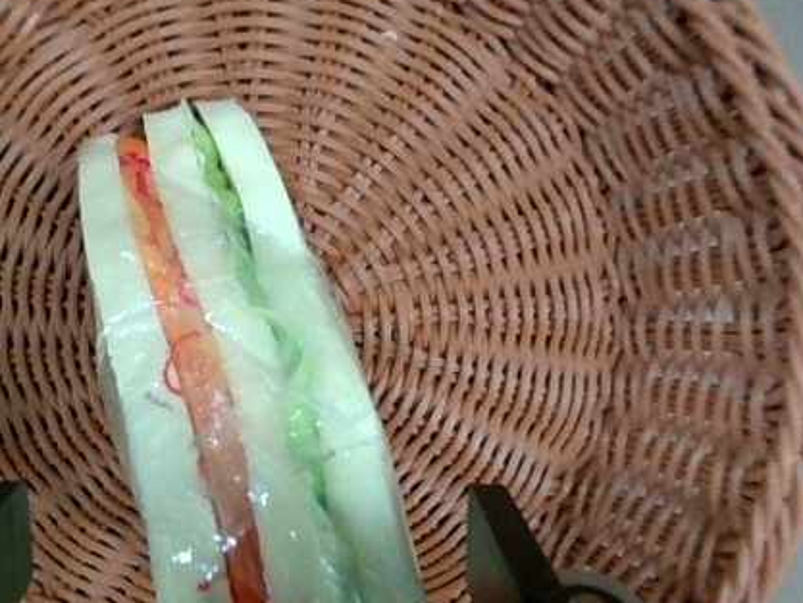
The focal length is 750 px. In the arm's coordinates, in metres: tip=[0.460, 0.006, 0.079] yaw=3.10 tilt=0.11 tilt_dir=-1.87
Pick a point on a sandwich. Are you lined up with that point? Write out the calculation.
Sandwich: pixel (249, 444)
Where the gripper would land: (254, 497)
Gap right in the picture ~ 0.001 m
Gap up in the picture ~ 0.019 m
Picture right, in the arm's axes = (cos(yaw), sin(yaw)) = (cos(3.10), sin(3.10)) = (-0.999, 0.042)
Picture up, in the arm's axes = (-sin(yaw), cos(yaw)) = (-0.042, -0.999)
Move = gap right * picture right + gap up * picture up = 0.001 * (-0.999, 0.042) + 0.019 * (-0.042, -0.999) = (-0.002, -0.019) m
Goal = tip + move = (0.460, 0.006) + (-0.002, -0.019) = (0.458, -0.013) m
Distance to move = sqrt((-0.002)**2 + (-0.019)**2) = 0.019 m
Lined up (within 0.02 m)? 0.019 < 0.02, so yes
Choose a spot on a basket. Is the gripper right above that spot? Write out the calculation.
Basket: pixel (594, 172)
Where the gripper would land: (254, 497)
Gap right in the picture ~ 0.102 m
Gap up in the picture ~ 0.074 m
Picture right, in the arm's axes = (cos(yaw), sin(yaw)) = (cos(3.10), sin(3.10)) = (-0.999, 0.042)
Picture up, in the arm's axes = (-sin(yaw), cos(yaw)) = (-0.042, -0.999)
Move = gap right * picture right + gap up * picture up = 0.102 * (-0.999, 0.042) + 0.074 * (-0.042, -0.999) = (-0.105, -0.070) m
Goal = tip + move = (0.460, 0.006) + (-0.105, -0.070) = (0.355, -0.064) m
Distance to move = sqrt((-0.105)**2 + (-0.070)**2) = 0.126 m
Lined up (within 0.02 m)? 0.126 >= 0.02, so no
